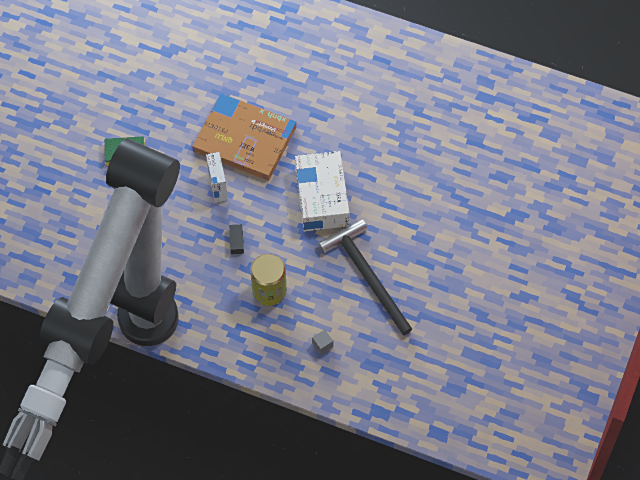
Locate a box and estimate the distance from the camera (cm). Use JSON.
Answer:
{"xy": [217, 177], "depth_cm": 380.7}

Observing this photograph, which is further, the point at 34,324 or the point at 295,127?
the point at 34,324

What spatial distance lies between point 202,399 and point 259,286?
75.2cm

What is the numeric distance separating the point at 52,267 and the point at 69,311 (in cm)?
49.0

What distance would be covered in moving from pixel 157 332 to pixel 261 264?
0.262m

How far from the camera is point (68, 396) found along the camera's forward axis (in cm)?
436.2

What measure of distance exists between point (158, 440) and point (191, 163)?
2.537 feet

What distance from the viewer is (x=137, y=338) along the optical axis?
369.8cm

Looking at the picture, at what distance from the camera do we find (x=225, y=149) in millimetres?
3908

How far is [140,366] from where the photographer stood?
439.6 cm

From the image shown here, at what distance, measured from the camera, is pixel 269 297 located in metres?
3.723

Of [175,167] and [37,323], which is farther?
[37,323]

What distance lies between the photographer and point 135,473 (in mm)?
4271

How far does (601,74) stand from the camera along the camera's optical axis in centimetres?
476.8

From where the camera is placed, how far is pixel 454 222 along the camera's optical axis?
12.637ft

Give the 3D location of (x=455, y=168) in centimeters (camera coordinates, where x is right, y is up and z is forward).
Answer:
(30.1, 15.9, 391.2)

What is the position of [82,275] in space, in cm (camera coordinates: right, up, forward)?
(-44.9, -6.7, 333.0)

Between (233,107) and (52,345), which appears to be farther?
(233,107)
